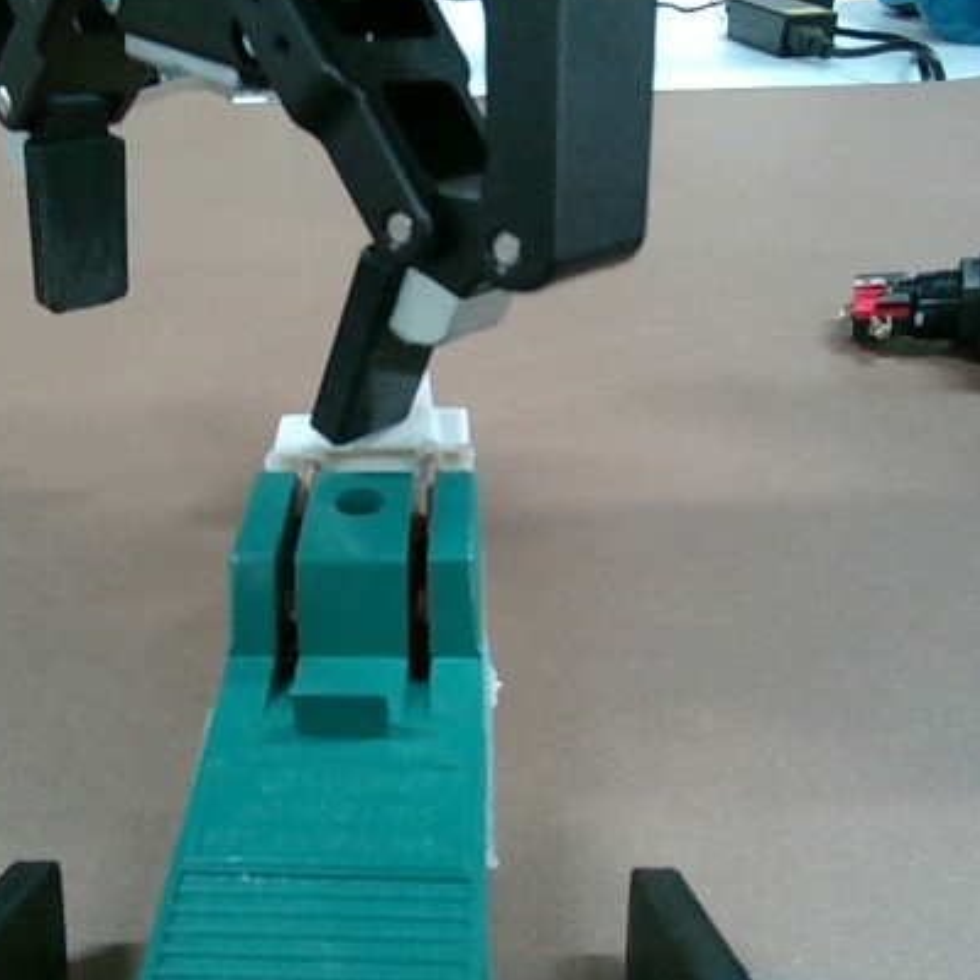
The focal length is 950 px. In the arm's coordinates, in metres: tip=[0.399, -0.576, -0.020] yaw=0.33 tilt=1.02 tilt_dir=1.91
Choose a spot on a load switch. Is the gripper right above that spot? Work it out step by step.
Load switch: at (339, 873)
Where the gripper would land: (347, 920)
Error right in the picture: about 0.003 m
Error up in the picture: about -0.020 m (measured in the arm's xy plane; from this camera angle, the point appears above the landing spot)
Picture right, in the arm's axes = (cos(yaw), sin(yaw)) = (cos(0.33), sin(0.33)) = (0.946, 0.324)
Picture up, in the arm's axes = (-sin(yaw), cos(yaw)) = (-0.324, 0.946)
Move = error right * picture right + error up * picture up = 0.003 * (0.946, 0.324) + (-0.020) * (-0.324, 0.946) = (0.009, -0.018) m
Goal = tip + move = (0.399, -0.576) + (0.009, -0.018) = (0.408, -0.594) m
Distance to move = sqrt(0.009^2 + (-0.018)^2) = 0.02012 m
Lined up (within 0.02 m)? 0.02012 >= 0.02, so no
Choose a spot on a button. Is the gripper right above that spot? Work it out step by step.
Button: at (976, 302)
Where the gripper would land: (347, 920)
Error right in the picture: about 0.193 m
Error up in the picture: about 0.191 m
Picture right, in the arm's axes = (cos(yaw), sin(yaw)) = (cos(0.33), sin(0.33)) = (0.946, 0.324)
Picture up, in the arm's axes = (-sin(yaw), cos(yaw)) = (-0.324, 0.946)
Move = error right * picture right + error up * picture up = 0.193 * (0.946, 0.324) + 0.191 * (-0.324, 0.946) = (0.121, 0.243) m
Goal = tip + move = (0.399, -0.576) + (0.121, 0.243) = (0.520, -0.333) m
Distance to move = sqrt(0.121^2 + 0.243^2) = 0.271 m
Lined up (within 0.02 m)? 0.271 >= 0.02, so no
